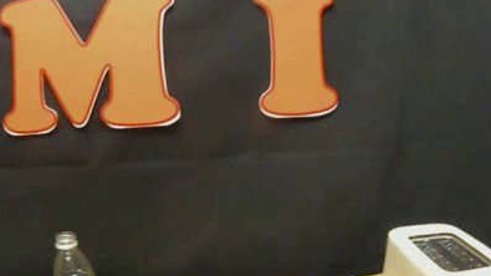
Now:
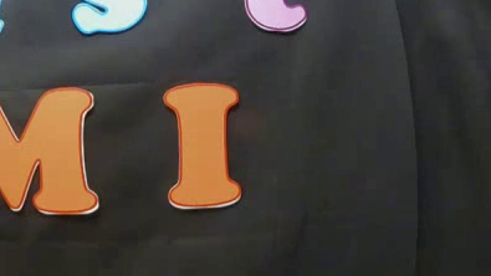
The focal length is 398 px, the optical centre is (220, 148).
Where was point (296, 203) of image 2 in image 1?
[396, 117]
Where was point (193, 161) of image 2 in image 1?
[286, 64]
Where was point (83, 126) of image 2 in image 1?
[162, 24]
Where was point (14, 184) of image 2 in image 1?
[78, 95]
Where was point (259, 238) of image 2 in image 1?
[357, 153]
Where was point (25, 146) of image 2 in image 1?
[92, 50]
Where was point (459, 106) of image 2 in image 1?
out of view
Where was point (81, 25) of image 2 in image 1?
out of view
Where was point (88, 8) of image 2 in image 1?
out of view
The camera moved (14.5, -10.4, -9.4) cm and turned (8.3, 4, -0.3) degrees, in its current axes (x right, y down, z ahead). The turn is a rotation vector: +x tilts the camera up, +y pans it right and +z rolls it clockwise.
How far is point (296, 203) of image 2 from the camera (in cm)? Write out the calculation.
Match in image 1: (396, 117)
Lens distortion: too large to triangulate
Estimated depth: about 93.2 cm
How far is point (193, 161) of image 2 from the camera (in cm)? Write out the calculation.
Match in image 1: (286, 64)
Lens distortion: too large to triangulate
Estimated depth: about 90.8 cm
